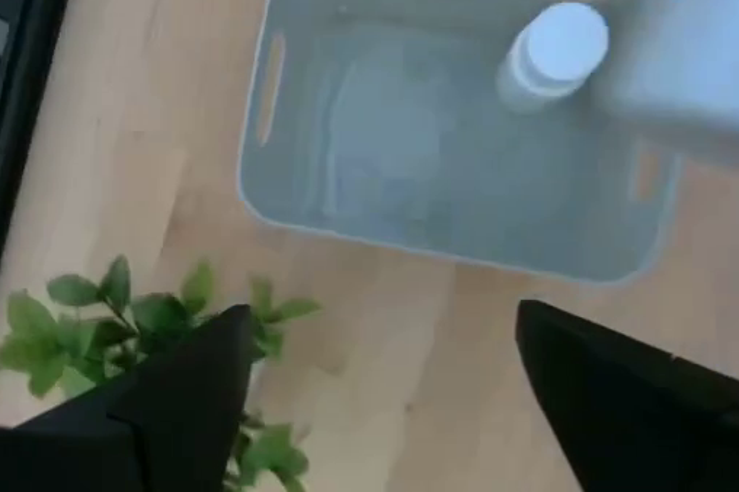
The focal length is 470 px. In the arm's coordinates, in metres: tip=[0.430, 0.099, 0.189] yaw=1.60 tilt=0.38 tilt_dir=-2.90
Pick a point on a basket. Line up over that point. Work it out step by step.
Basket: pixel (437, 245)
Going straight down, the gripper lands at: (382, 272)
Error right in the image ≈ 0.035 m
Error up in the image ≈ 0.017 m
Image right, in the arm's axes = (cos(yaw), sin(yaw)) = (cos(1.60), sin(1.60)) = (-0.029, 1.000)
Image up, in the arm's axes = (-sin(yaw), cos(yaw)) = (-1.000, -0.029)
Move = error right × image right + error up × image up = 0.035 × (-0.029, 1.000) + 0.017 × (-1.000, -0.029) = (-0.018, 0.035) m
New position = tip + move = (0.430, 0.099) + (-0.018, 0.035) = (0.412, 0.134) m
Distance to move = √((-0.018)² + 0.035²) = 0.039 m
Already lined up (within 0.02 m)? 0.039 ≥ 0.02, so no
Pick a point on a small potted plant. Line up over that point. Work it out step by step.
Small potted plant: pixel (147, 325)
Going straight down, the gripper lands at: (382, 272)
Error right in the image ≈ -0.100 m
Error up in the image ≈ -0.017 m
Image right, in the arm's axes = (cos(yaw), sin(yaw)) = (cos(1.60), sin(1.60)) = (-0.029, 1.000)
Image up, in the arm's axes = (-sin(yaw), cos(yaw)) = (-1.000, -0.029)
Move = error right × image right + error up × image up = -0.100 × (-0.029, 1.000) + (-0.017) × (-1.000, -0.029) = (0.020, -0.100) m
New position = tip + move = (0.430, 0.099) + (0.020, -0.100) = (0.450, -0.001) m
Distance to move = √(0.020² + (-0.100)²) = 0.102 m
Already lined up (within 0.02 m)? 0.102 ≥ 0.02, so no
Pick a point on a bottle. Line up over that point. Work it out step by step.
Bottle: pixel (553, 47)
Going straight down, the gripper lands at: (382, 272)
Error right in the image ≈ 0.081 m
Error up in the image ≈ 0.109 m
Image right, in the arm's axes = (cos(yaw), sin(yaw)) = (cos(1.60), sin(1.60)) = (-0.029, 1.000)
Image up, in the arm's axes = (-sin(yaw), cos(yaw)) = (-1.000, -0.029)
Move = error right × image right + error up × image up = 0.081 × (-0.029, 1.000) + 0.109 × (-1.000, -0.029) = (-0.111, 0.078) m
New position = tip + move = (0.430, 0.099) + (-0.111, 0.078) = (0.319, 0.177) m
Distance to move = √((-0.111)² + 0.078²) = 0.136 m
Already lined up (within 0.02 m)? 0.136 ≥ 0.02, so no
